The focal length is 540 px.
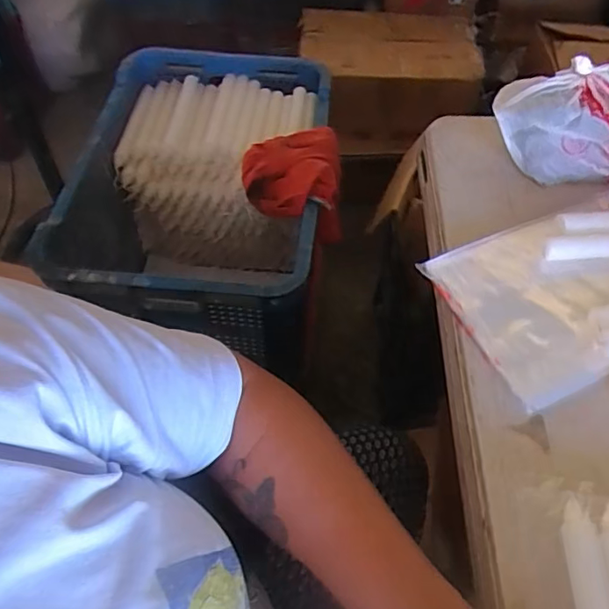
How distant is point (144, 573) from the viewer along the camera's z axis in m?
0.241

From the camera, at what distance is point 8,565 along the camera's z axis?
0.654 ft

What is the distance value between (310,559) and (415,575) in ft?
0.220

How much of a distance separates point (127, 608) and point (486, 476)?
261 mm

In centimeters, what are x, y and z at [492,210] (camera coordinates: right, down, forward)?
(19.3, -9.7, 55.0)

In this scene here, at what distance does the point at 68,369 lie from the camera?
9.76 inches

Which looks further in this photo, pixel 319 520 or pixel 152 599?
pixel 319 520

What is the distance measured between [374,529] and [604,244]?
0.341 meters

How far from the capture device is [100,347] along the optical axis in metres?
0.284

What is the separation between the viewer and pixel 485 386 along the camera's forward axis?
0.429 m

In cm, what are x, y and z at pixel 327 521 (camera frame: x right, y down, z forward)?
(1.5, 14.1, 34.7)

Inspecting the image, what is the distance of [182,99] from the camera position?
39.59 inches

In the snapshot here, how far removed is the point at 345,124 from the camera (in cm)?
138.0

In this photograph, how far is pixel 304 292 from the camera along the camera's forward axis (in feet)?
2.291

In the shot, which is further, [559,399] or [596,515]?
[559,399]

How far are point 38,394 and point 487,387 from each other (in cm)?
32.9

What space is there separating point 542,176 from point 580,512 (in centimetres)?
35.0

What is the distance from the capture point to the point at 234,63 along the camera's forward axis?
37.64 inches

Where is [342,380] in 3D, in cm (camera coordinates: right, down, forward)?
(8.7, 17.4, 122.7)

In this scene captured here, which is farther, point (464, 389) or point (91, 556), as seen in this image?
point (464, 389)

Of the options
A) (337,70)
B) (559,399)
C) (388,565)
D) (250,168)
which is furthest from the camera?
(337,70)

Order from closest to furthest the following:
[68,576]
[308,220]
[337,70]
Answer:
[68,576] → [308,220] → [337,70]

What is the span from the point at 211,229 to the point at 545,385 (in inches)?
25.69
